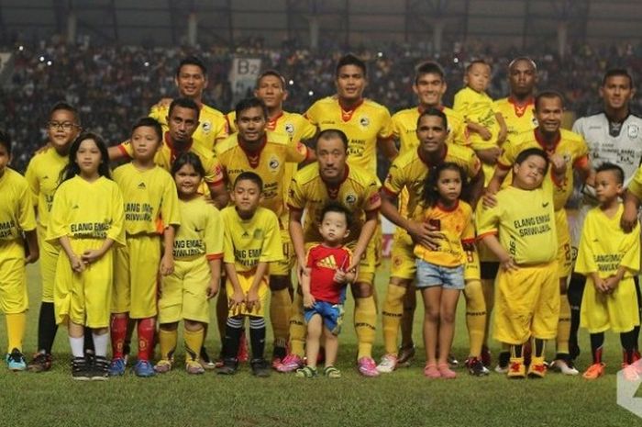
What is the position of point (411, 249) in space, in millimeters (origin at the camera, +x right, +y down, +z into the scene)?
(741, 293, 7742)

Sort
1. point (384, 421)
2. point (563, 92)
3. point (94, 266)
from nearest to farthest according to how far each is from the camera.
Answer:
1. point (384, 421)
2. point (94, 266)
3. point (563, 92)

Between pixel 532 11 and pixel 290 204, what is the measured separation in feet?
113

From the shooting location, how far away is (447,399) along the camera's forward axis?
638 centimetres

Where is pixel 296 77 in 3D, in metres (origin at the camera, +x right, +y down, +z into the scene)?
(-0.98, -5.45, 37.88)

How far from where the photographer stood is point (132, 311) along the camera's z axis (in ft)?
24.0

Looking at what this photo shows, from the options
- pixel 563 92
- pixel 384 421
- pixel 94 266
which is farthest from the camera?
pixel 563 92

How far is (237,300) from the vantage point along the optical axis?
7312 mm

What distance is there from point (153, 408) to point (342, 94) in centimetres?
350

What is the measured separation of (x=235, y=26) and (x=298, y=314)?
3458 centimetres

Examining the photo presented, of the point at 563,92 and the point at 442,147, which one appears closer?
the point at 442,147

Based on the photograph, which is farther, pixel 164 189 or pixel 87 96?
pixel 87 96

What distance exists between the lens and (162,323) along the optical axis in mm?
7367

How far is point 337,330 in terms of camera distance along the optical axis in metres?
7.38

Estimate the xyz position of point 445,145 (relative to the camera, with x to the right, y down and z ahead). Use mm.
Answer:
(1005, -549, 7637)

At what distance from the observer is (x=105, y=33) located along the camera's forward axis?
41156 mm

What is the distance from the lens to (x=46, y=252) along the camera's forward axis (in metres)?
7.54

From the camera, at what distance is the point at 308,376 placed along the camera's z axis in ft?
23.4

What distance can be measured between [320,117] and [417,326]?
392 centimetres

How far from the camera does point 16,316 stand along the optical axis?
741 centimetres

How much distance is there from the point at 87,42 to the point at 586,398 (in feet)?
123

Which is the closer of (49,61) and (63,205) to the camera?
(63,205)

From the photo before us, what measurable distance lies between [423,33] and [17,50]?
17044mm
